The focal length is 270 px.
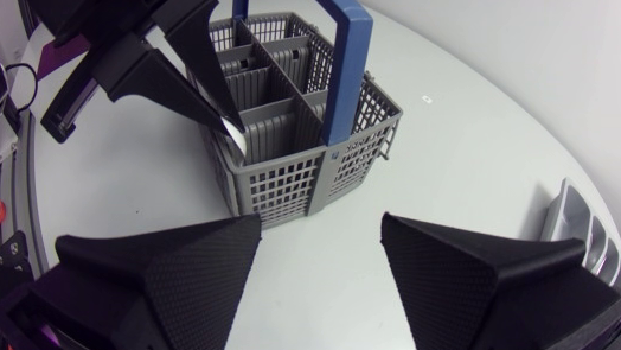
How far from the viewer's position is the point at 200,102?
0.132 m

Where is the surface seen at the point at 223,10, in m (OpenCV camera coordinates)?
(-0.220, -0.396, 0.545)

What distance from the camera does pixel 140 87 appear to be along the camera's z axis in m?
0.106

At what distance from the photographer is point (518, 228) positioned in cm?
30.0

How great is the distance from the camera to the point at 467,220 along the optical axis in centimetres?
30.1

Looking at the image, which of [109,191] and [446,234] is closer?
[446,234]

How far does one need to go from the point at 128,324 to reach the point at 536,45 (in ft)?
2.399

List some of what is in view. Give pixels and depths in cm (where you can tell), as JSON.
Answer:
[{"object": "grey mesh cutlery basket", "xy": [300, 170]}, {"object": "grey drawer organizer", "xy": [571, 214]}, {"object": "blue handle", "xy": [347, 57], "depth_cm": 13.4}]

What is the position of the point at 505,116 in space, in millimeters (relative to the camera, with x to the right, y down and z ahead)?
(412, -114, 452)

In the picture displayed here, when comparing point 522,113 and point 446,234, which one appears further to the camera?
point 522,113

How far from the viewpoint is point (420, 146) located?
36.4 centimetres

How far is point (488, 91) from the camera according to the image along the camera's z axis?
0.498m

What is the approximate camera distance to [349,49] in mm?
130

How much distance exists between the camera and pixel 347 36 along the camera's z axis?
0.123m

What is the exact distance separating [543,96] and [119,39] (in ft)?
2.486

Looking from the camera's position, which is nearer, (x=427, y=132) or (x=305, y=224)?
(x=305, y=224)

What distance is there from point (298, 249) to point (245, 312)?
8.1 centimetres

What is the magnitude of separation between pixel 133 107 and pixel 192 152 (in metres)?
0.146
